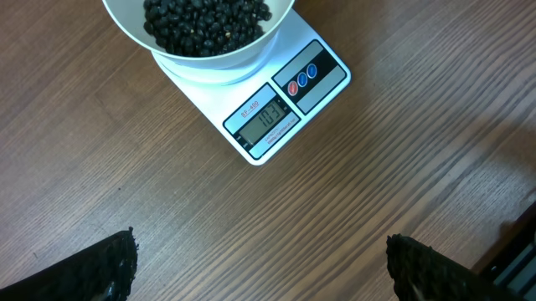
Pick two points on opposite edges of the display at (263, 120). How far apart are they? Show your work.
Physical size ≈ 5.1 cm
Opposite edges: (245, 139), (279, 106)
Size in the image = √((279 - 245)² + (139 - 106)²) = 47 px
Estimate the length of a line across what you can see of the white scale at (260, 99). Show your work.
Physical size ≈ 15.0 cm
Opposite edges: (203, 113), (303, 20)
Size in the image = √((303 - 203)² + (113 - 20)²) = 137 px
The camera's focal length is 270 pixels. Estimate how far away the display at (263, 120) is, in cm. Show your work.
Distance = focal length × physical size / size in the image = 270 × 5.1 / 47 = 29.3 cm
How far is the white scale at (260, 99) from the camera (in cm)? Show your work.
Distance = focal length × physical size / size in the image = 270 × 15.0 / 137 = 29.6 cm
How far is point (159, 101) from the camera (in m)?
0.312
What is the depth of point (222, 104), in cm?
28.9
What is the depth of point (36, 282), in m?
0.059
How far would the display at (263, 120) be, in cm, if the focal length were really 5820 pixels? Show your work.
Distance = focal length × physical size / size in the image = 5820 × 5.1 / 47 = 631.5 cm
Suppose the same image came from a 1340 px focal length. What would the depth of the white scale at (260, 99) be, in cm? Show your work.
Distance = focal length × physical size / size in the image = 1340 × 15.0 / 137 = 146.7 cm
